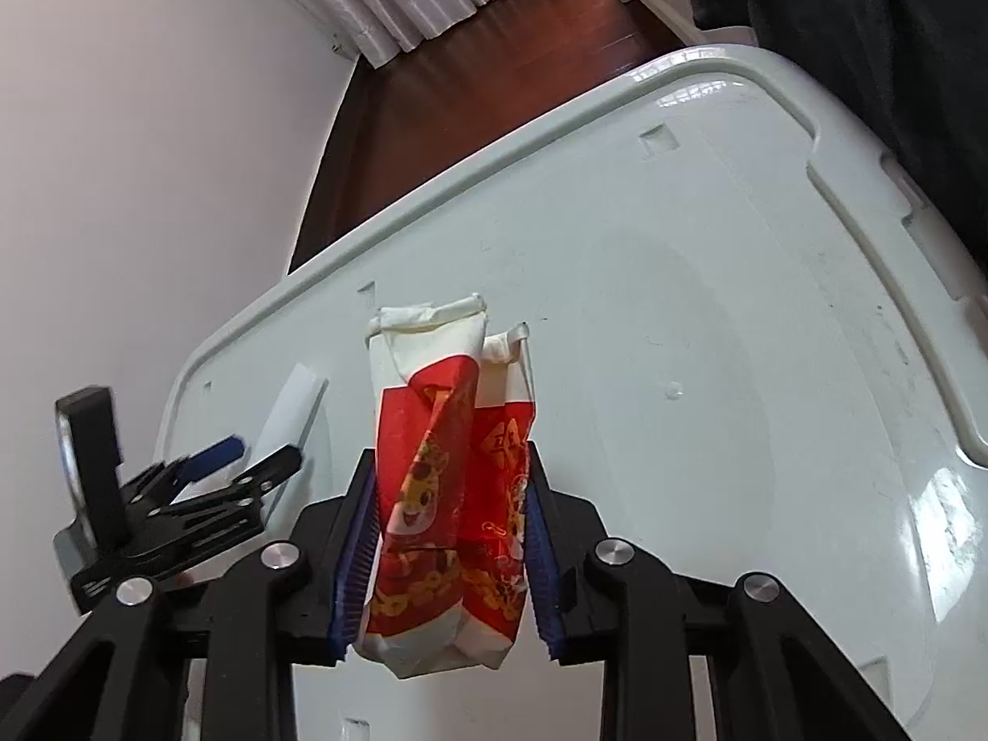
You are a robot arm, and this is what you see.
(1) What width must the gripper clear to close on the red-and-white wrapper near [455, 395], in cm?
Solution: 3.1
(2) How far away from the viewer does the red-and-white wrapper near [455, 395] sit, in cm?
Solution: 9.6
